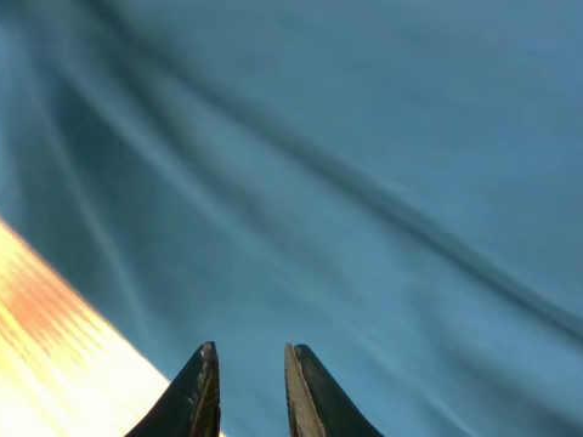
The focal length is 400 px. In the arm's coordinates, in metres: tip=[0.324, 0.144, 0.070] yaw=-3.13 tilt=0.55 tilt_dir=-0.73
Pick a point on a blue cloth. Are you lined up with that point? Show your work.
Blue cloth: pixel (341, 176)
Spot straight below the gripper: (342, 287)
Error right in the picture ≈ 0.000 m
Error up in the picture ≈ 0.047 m
Picture right, in the arm's axes = (cos(yaw), sin(yaw)) = (cos(-3.13), sin(-3.13)) = (-1.000, -0.012)
Picture up, in the arm's axes = (-sin(yaw), cos(yaw)) = (0.012, -1.000)
Move = error right × picture right + error up × picture up = 0.000 × (-1.000, -0.012) + 0.047 × (0.012, -1.000) = (0.001, -0.047) m
Target = tip + move = (0.324, 0.144) + (0.001, -0.047) = (0.325, 0.097) m
Length of the move = √(0.001² + (-0.047)²) = 0.047 m
Lined up (within 0.02 m)? 0.047 ≥ 0.02, so no
